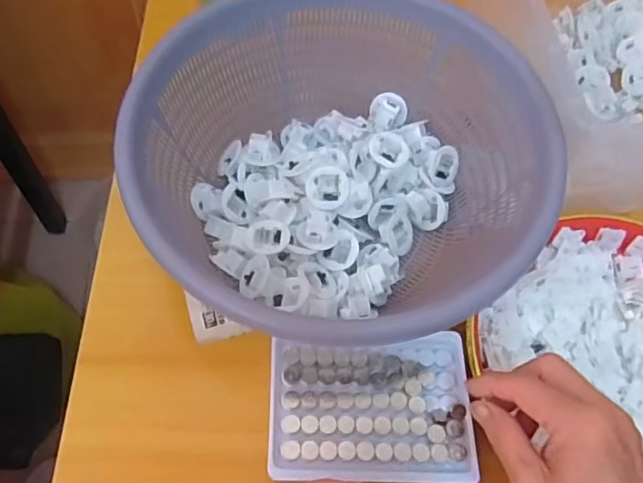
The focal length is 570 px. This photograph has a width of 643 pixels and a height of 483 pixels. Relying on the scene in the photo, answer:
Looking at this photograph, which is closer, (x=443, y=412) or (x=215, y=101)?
(x=443, y=412)

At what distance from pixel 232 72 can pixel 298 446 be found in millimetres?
297

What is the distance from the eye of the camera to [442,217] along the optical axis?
18.07 inches

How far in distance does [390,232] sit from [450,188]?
0.071 metres

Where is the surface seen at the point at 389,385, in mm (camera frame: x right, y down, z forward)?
(44, 94, 377)

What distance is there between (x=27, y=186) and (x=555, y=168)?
0.797 metres

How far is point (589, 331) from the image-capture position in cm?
42.3

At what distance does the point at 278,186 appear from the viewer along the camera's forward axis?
42.9 centimetres

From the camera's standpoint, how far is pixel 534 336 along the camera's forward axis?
1.385ft

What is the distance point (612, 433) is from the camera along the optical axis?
0.945 ft

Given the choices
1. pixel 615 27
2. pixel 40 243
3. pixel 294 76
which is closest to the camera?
pixel 294 76

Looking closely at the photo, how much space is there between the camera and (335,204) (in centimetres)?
43.5

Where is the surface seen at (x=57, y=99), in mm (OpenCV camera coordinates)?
(-419, -225, 871)

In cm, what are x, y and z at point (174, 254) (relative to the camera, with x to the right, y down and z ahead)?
(-8.8, 0.7, 33.0)

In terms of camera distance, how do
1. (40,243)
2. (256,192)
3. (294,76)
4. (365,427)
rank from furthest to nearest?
(40,243) > (294,76) > (256,192) > (365,427)

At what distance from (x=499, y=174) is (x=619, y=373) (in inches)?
6.44

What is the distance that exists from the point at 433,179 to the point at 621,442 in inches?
9.19

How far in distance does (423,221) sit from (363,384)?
15.2 cm

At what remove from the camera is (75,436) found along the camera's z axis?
1.228 ft

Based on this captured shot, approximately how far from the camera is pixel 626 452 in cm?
29.0

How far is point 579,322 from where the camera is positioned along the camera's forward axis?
0.425 meters

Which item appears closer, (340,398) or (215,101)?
(340,398)

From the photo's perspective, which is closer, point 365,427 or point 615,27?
point 365,427
